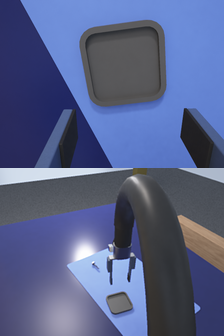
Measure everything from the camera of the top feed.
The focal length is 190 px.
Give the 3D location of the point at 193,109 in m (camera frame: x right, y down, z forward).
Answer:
(0.047, 0.015, 0.111)

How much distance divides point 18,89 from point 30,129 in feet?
0.209

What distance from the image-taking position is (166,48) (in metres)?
0.233

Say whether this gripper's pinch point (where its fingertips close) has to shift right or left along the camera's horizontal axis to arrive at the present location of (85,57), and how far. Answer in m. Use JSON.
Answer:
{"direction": "left", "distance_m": 0.042}

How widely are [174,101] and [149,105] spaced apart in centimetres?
3.4

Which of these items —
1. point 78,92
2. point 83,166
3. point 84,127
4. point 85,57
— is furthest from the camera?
point 83,166

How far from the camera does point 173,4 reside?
8.50 inches

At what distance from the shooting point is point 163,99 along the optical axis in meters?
0.256

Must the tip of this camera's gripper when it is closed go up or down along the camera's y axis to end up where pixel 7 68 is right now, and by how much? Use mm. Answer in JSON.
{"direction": "up", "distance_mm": 44}

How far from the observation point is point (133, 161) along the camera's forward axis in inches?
11.51

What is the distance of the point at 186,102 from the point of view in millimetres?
258

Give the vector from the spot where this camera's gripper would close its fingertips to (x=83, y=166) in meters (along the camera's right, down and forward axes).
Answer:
(-0.054, 0.104, 0.182)

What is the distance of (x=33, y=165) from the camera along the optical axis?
298mm

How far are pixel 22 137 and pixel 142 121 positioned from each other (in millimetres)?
175

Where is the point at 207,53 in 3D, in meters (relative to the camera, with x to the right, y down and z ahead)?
(0.117, -0.037, 0.235)

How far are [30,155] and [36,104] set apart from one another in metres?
0.089

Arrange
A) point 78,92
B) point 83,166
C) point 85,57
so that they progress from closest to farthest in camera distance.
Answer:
point 85,57 < point 78,92 < point 83,166

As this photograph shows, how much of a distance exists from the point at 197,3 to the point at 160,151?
20.4cm

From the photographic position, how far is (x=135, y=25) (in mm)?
214

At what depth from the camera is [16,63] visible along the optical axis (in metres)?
0.242

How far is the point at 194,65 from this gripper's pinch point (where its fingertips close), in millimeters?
161

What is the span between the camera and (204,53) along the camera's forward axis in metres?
0.235

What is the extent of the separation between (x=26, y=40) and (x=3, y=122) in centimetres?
12.6

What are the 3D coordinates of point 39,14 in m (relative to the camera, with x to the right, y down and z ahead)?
(-0.084, -0.080, 0.220)

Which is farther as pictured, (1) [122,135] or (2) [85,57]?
(1) [122,135]

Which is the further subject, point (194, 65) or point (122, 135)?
point (122, 135)

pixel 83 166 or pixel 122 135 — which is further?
pixel 83 166
